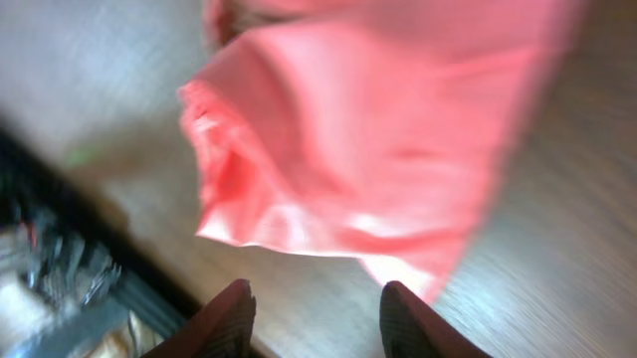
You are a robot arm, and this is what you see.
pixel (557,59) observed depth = 17 cm
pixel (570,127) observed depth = 18 cm
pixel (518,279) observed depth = 22 cm
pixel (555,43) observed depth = 16 cm
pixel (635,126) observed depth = 17 cm
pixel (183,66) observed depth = 24 cm
